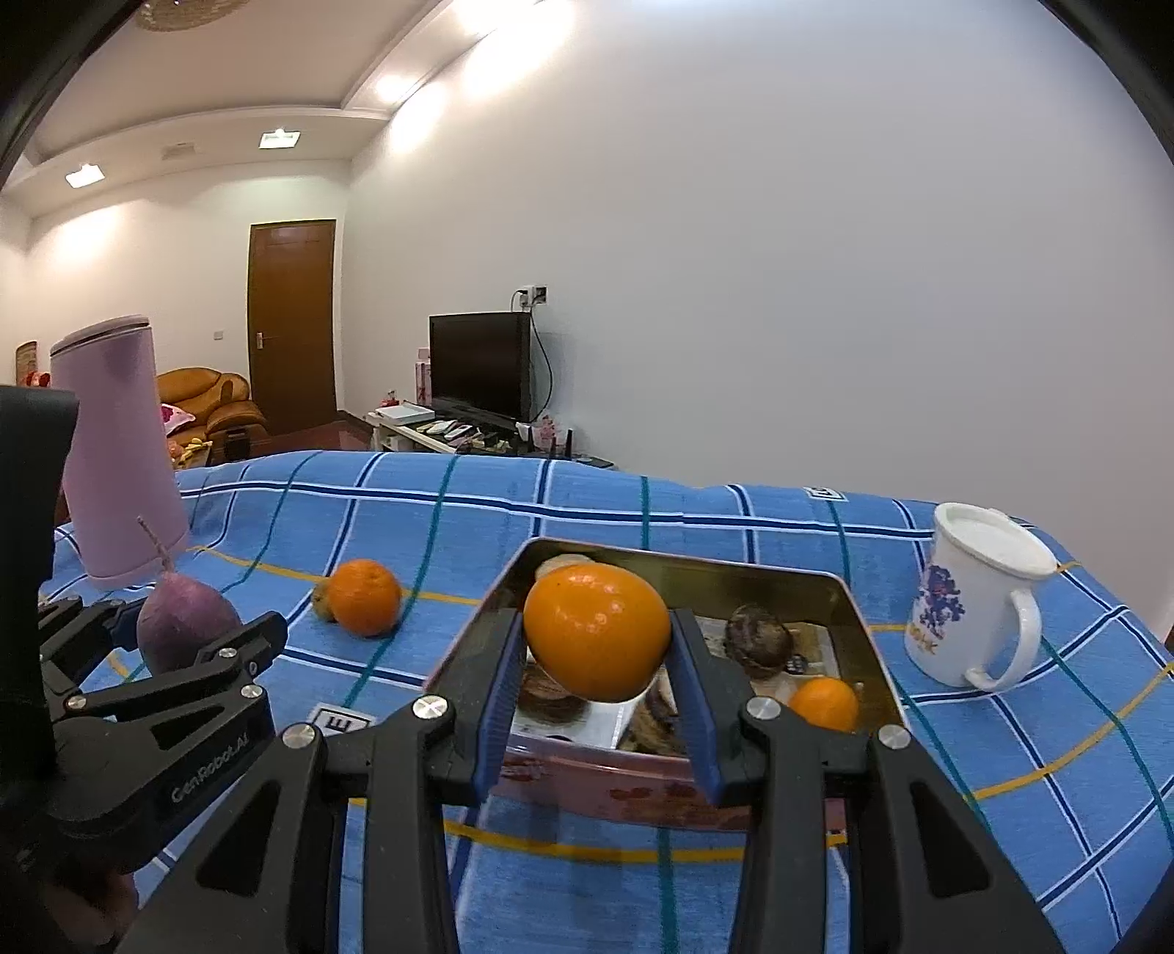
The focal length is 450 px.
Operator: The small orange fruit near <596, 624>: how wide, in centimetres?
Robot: ~3.7 cm
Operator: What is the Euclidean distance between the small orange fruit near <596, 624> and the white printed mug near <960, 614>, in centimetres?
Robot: ~24.5 cm
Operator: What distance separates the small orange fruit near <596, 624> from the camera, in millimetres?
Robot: ~103 mm
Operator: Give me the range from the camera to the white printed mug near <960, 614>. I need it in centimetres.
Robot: ~20.0 cm
